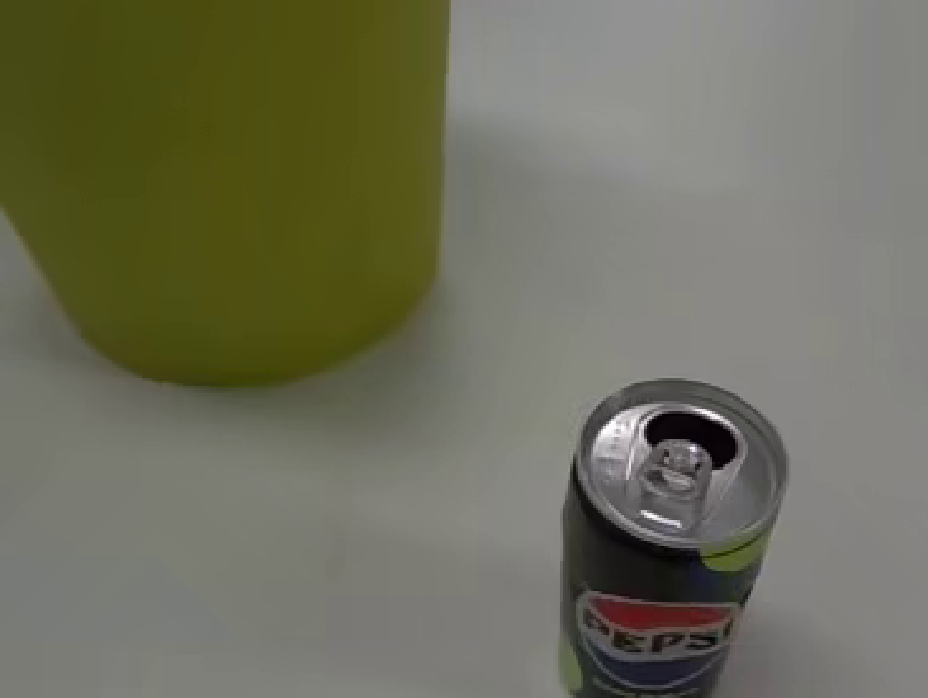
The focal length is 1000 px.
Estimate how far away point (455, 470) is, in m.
0.36
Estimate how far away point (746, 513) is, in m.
0.23
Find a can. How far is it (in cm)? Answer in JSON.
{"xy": [670, 562], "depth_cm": 23.0}
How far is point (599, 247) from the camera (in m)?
0.45
